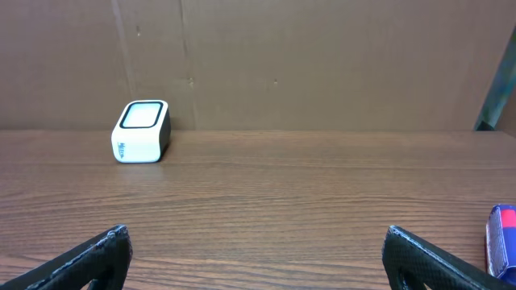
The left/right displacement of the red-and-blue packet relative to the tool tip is 26.9 cm right.
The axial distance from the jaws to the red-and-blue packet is 15.2 cm.
